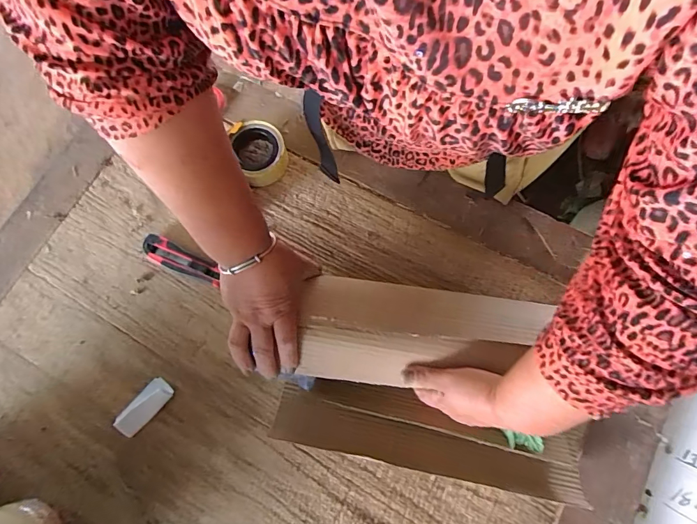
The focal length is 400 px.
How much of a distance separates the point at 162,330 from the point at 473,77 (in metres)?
0.550

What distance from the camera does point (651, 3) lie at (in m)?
0.131

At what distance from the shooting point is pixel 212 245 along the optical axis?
380 millimetres

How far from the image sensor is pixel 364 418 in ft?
1.731

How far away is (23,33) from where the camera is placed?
0.232 meters

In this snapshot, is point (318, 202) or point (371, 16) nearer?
point (371, 16)

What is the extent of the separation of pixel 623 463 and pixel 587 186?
99.0 centimetres

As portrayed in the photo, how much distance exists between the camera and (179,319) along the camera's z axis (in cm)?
58.9

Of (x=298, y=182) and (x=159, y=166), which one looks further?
(x=298, y=182)

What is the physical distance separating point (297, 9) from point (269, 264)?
268 millimetres

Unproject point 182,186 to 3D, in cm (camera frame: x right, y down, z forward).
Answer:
(-14.0, -6.3, 33.5)

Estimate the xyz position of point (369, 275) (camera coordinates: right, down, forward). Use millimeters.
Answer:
(32, 20, 593)

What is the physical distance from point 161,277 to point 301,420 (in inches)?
12.05

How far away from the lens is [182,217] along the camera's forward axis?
14.19 inches

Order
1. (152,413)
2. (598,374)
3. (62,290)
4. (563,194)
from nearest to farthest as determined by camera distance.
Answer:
(598,374) < (152,413) < (62,290) < (563,194)

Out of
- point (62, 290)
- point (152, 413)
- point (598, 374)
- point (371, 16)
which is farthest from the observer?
point (62, 290)

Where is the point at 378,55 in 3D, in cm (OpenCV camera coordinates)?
(1.5, -10.5, 20.3)

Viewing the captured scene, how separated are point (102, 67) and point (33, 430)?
542 millimetres

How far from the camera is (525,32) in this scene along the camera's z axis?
0.161m

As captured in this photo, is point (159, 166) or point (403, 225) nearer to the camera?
point (159, 166)

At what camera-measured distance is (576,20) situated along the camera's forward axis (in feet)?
0.481

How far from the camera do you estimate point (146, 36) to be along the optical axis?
0.846ft

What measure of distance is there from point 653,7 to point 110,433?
677 millimetres
